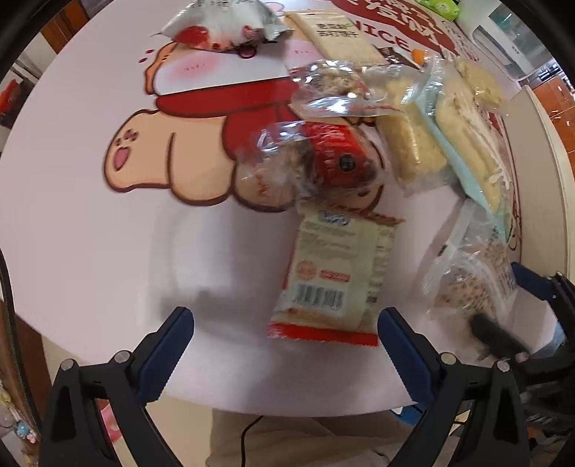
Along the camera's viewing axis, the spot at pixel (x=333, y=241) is 0.118 metres out.
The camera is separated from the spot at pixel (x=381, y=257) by 0.118 metres.
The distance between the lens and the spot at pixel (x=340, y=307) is 0.113 metres.
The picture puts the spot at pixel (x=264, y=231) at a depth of 0.128 metres.
